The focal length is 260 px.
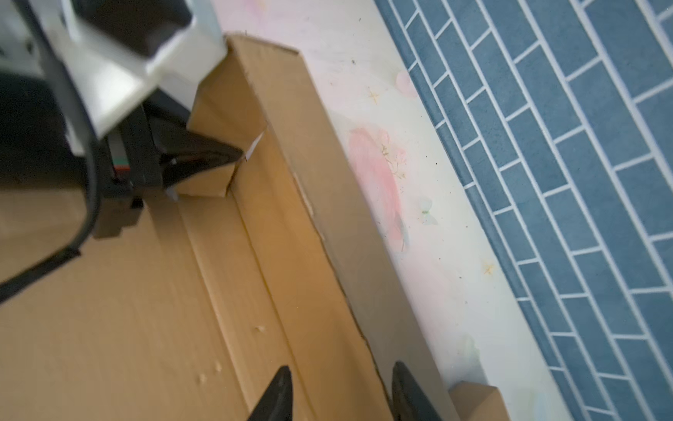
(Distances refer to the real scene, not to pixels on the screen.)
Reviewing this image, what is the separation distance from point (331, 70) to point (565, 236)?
1.413ft

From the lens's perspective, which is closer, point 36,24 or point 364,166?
point 36,24

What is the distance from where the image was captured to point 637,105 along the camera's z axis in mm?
313

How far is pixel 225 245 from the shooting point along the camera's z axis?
10.02 inches

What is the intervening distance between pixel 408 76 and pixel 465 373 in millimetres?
470

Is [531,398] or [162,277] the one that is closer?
[162,277]

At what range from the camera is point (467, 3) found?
43.7cm

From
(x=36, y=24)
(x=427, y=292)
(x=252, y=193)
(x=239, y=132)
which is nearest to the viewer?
(x=36, y=24)

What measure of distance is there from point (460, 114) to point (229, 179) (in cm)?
42.6

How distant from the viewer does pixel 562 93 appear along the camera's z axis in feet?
1.200

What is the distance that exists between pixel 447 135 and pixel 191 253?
47.8 cm

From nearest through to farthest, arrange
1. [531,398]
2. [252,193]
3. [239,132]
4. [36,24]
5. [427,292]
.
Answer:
1. [36,24]
2. [239,132]
3. [252,193]
4. [427,292]
5. [531,398]

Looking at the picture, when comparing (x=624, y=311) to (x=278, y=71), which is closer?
(x=278, y=71)

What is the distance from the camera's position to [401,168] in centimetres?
41.3

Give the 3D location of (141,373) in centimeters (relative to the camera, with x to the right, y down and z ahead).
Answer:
(-15.1, 11.8, 19.5)

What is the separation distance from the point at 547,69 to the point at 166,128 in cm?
46.9

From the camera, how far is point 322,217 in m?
0.117

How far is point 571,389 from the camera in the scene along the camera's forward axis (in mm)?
434

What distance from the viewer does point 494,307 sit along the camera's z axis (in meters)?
0.410

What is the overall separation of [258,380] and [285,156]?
206mm

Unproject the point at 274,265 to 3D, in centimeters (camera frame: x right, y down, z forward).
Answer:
(-5.8, 5.0, 24.6)

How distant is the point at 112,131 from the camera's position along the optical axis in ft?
0.464

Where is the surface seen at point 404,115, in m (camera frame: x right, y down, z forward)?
(0.118, -0.152, 0.461)
